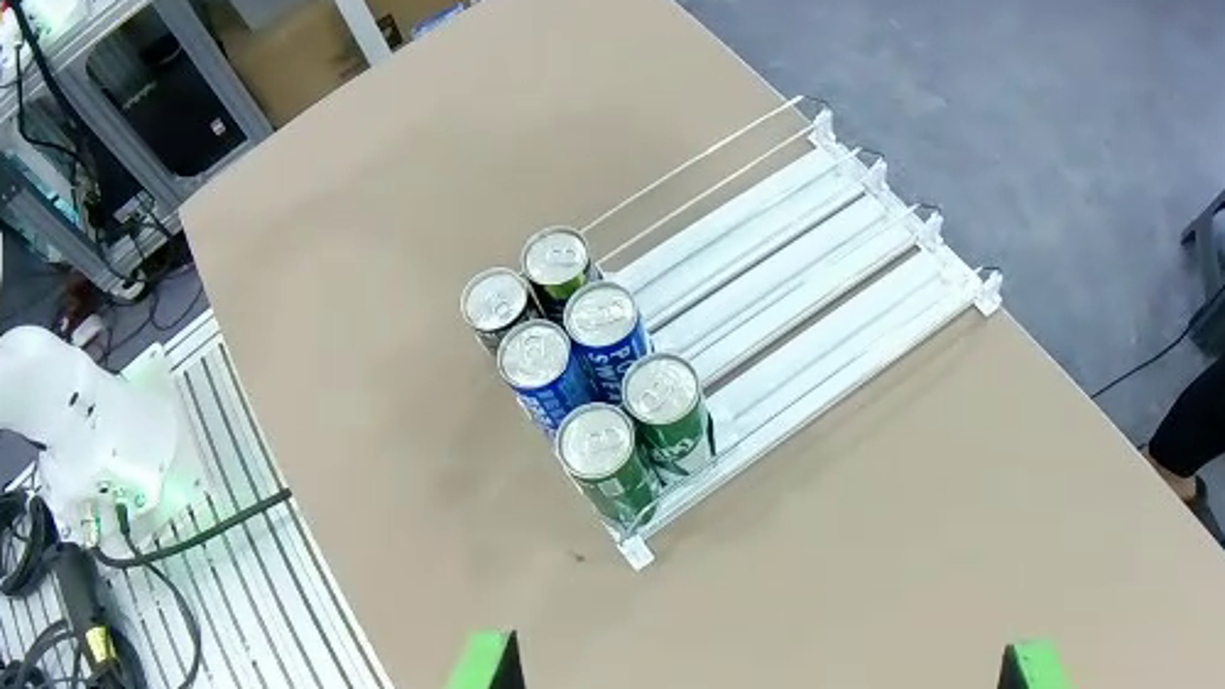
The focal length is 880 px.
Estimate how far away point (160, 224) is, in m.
1.743
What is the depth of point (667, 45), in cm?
87.7
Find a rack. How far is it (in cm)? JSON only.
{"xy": [809, 280], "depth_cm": 75.1}
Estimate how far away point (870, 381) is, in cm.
71.5
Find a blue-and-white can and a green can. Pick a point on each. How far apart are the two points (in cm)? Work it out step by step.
Blue-and-white can: at (603, 322), depth ~ 59.3 cm
Green can: at (596, 440), depth ~ 56.0 cm
Offset across the image ~ 7.9 cm
Depth offset = 59.3 - 56.0 = 3.3 cm
Straight-line distance = sqrt(offset across the image**2 + depth offset**2) = sqrt(7.9**2 + 3.3**2) = 8.6 cm
